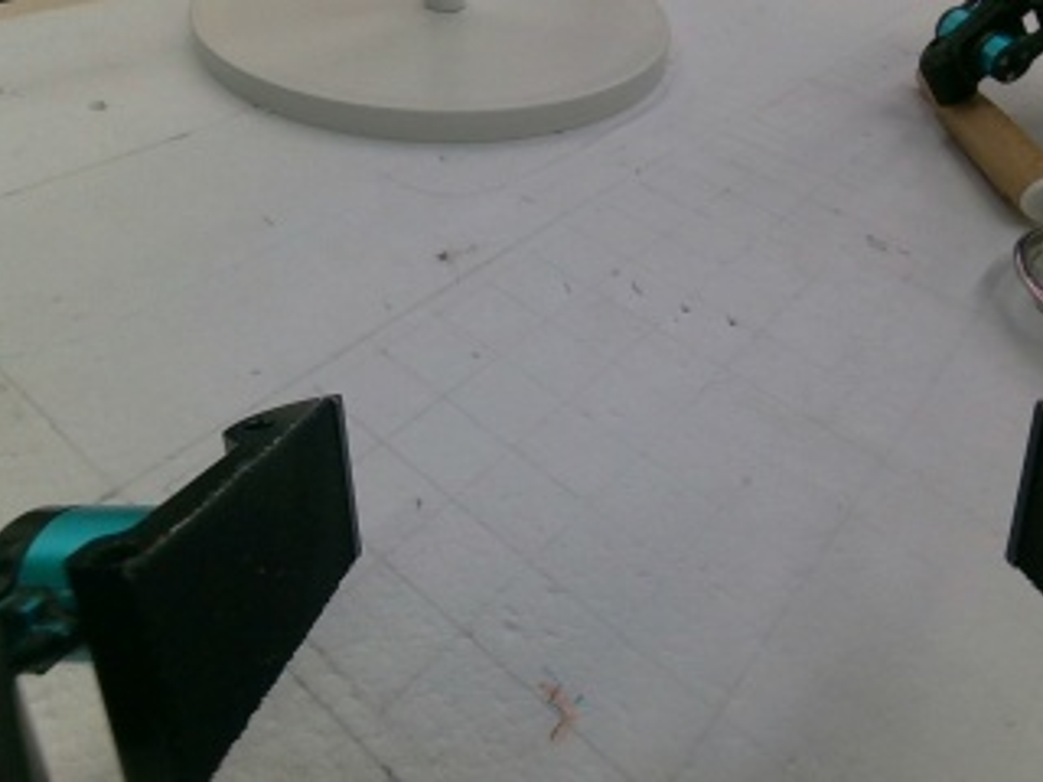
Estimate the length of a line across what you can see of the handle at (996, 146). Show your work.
Actual size ≈ 2.4 cm
Opposite edges: (978, 165), (1019, 124)
Size in the image = sqrt((1019 - 978)^2 + (165 - 124)^2) = 58 px
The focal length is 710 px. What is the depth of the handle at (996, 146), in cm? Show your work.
Distance from the camera = focal length * actual size / size in the image = 710 * 2.4 / 58 = 29.4 cm
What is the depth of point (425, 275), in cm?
21.1
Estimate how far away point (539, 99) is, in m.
0.273
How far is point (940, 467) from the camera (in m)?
0.183
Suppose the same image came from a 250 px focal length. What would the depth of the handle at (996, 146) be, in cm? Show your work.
Distance from the camera = focal length * actual size / size in the image = 250 * 2.4 / 58 = 10.3 cm
